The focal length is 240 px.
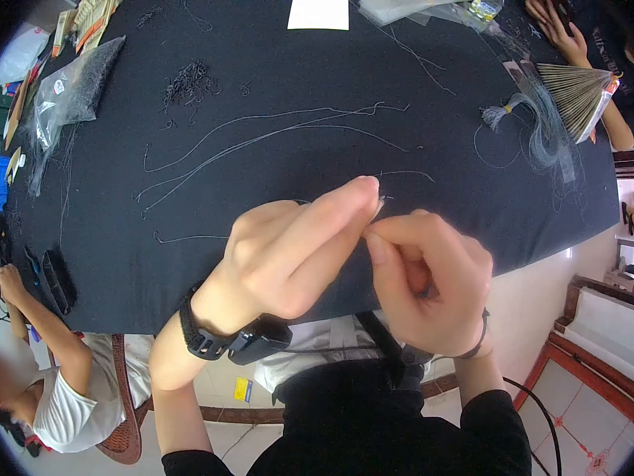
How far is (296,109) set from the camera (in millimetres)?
210

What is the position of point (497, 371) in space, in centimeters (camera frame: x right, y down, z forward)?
(23.0, 16.8, 21.0)

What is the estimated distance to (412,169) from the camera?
0.217 meters

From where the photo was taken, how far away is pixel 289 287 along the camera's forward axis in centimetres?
10.1

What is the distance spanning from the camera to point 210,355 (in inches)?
6.60

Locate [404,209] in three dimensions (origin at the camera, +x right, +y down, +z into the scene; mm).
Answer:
(83, -28, 220)

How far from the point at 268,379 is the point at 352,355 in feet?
0.577

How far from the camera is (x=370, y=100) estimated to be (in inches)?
8.32

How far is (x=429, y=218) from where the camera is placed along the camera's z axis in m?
0.097

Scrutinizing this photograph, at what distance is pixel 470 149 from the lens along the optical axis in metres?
0.214

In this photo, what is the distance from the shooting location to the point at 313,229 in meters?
0.097

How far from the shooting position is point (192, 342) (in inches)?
6.20

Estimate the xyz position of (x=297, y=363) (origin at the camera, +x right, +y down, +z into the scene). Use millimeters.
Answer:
(-36, 228, 399)
